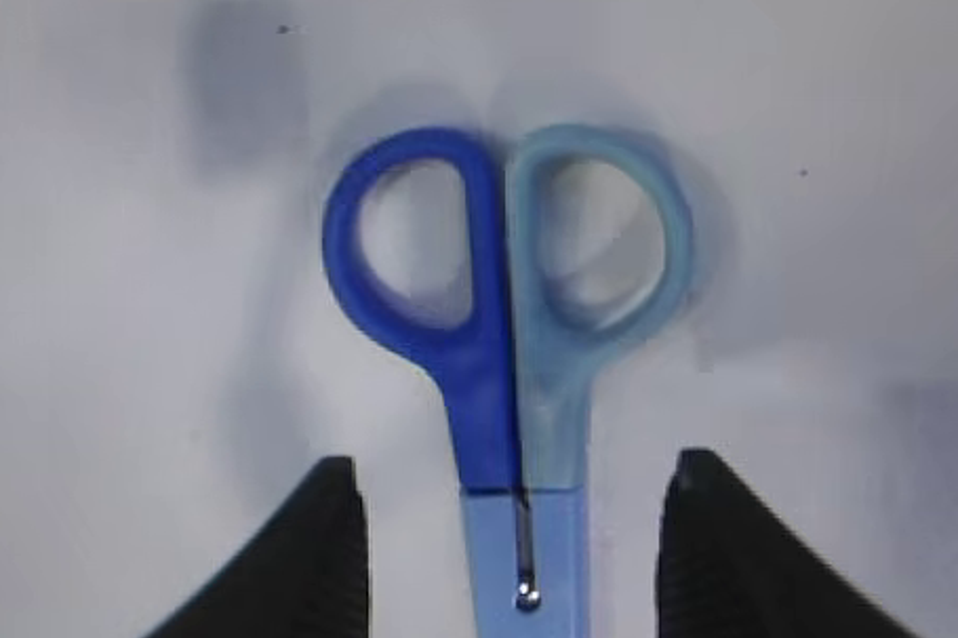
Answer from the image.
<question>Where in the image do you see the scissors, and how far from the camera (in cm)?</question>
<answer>column 506, row 411, 15.2 cm</answer>
